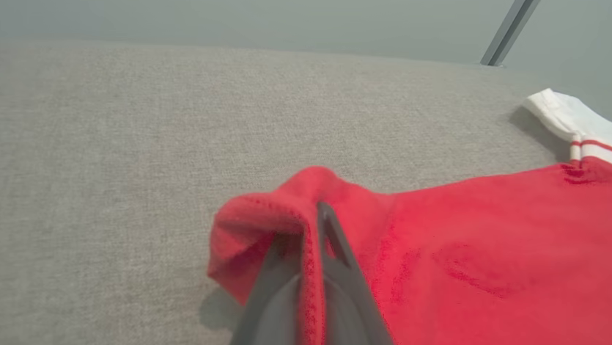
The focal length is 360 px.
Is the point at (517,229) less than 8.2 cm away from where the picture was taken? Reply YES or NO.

NO.

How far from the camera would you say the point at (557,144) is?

About 25.3 cm.

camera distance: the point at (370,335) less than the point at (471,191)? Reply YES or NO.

YES.

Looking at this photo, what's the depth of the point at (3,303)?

About 11.0 cm.

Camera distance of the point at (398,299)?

About 13.1 cm.

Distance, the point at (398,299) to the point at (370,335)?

About 7.4 cm.

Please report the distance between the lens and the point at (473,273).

About 14.5 cm.

